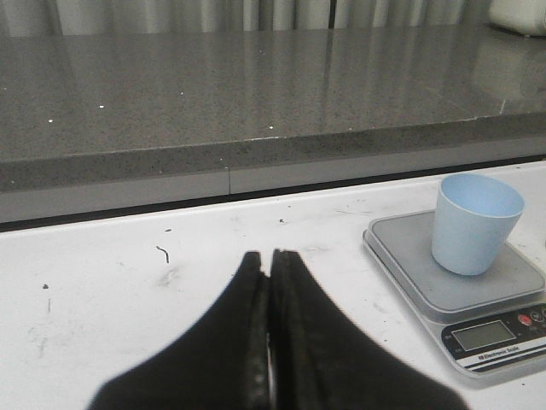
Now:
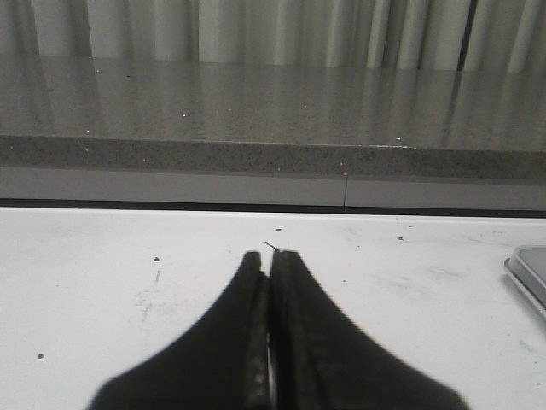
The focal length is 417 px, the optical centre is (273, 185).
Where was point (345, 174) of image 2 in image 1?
[226, 167]
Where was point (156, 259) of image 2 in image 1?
[45, 286]
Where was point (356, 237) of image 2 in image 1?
[241, 226]
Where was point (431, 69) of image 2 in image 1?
[305, 28]
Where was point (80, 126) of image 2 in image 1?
out of view
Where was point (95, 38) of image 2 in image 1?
out of view
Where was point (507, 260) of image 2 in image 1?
[364, 233]
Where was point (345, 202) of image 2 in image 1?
[229, 191]
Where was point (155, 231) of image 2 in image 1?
[40, 254]
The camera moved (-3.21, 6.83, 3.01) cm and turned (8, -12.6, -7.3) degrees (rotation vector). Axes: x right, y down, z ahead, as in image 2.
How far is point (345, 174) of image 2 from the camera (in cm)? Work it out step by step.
Same point in image 1: (226, 167)
Lens distortion: small
Corrected for the turn = (226, 167) rotated by (-8, 12.6, 7.3) degrees = (317, 225)
Disparity in y = 225 - 174 = 51 px
Pixels from centre = 225 - 185 = 40 px
Depth = (focal length * move down - pixels from centre * move ahead) / disparity = (417 * 6.83 - 40 * 3.01) / 51 = (2848.11 - 120.4) / 51 = 2727.71 / 51 = 53.5 cm
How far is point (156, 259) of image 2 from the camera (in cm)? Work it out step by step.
Same point in image 1: (45, 286)
Lens distortion: small
Corrected for the turn = (45, 286) rotated by (-8, 12.6, 7.3) degrees = (133, 315)
Disparity in y = 315 - 259 = 56 px
Pixels from centre = 315 - 185 = 130 px
Depth = (focal length * move down - pixels from centre * move ahead) / disparity = (417 * 6.83 - 130 * 3.01) / 56 = (2848.11 - 391.3) / 56 = 2456.81 / 56 = 43.9 cm
